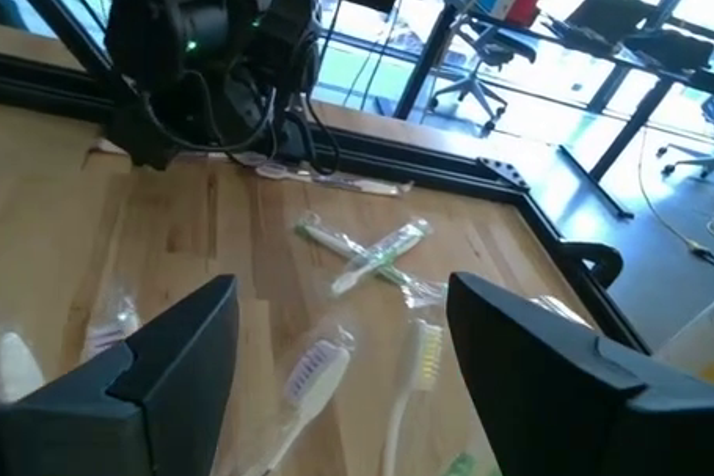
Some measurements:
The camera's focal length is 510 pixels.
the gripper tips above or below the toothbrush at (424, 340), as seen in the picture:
above
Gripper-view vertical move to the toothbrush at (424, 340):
down
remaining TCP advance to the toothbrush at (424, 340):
3.5 inches
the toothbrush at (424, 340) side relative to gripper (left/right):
right
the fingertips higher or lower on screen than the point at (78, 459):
higher
